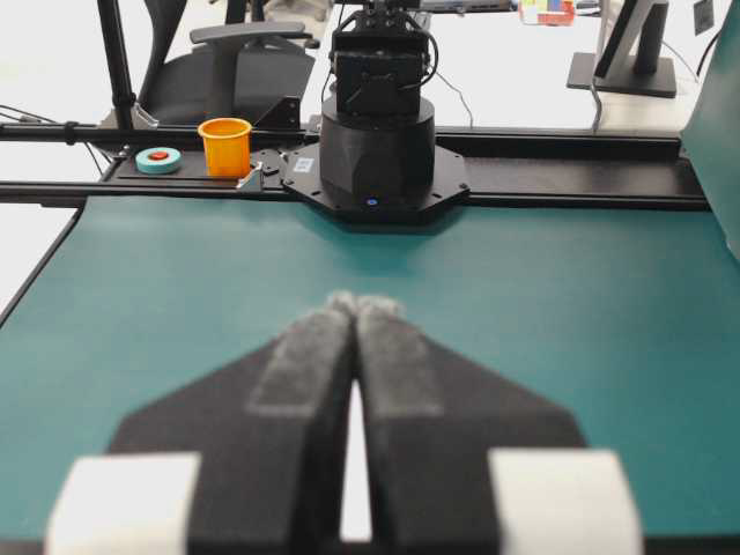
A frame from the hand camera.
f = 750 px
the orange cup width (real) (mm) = 54
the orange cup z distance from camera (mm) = 872
